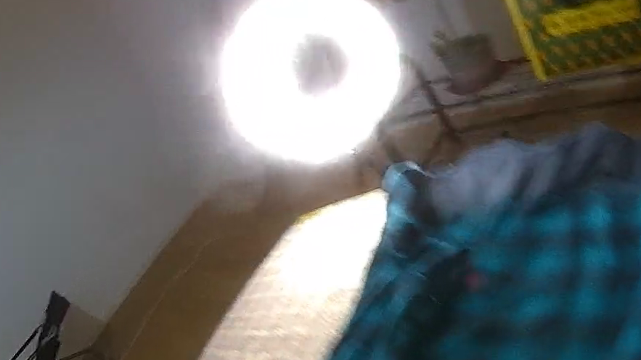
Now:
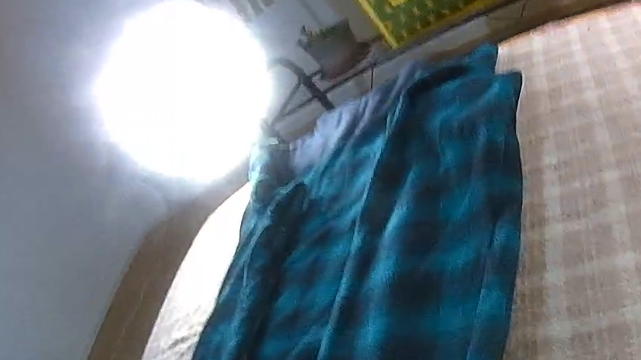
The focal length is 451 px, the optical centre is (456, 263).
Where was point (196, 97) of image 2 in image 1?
[321, 85]
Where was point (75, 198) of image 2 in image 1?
[148, 139]
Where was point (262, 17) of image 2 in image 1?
[396, 7]
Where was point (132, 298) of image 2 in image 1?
[185, 255]
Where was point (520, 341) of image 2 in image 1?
out of view
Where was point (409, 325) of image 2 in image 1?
out of view
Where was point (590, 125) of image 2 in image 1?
out of view
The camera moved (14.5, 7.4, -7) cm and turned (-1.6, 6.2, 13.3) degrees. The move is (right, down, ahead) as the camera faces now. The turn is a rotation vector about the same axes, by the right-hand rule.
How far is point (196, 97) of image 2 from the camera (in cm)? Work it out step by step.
Match in image 1: (321, 85)
Lens distortion: too large to triangulate
Depth ≈ 75.9 cm
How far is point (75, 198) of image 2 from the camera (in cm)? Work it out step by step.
Match in image 1: (148, 139)
Lens distortion: too large to triangulate
Depth ≈ 221.6 cm
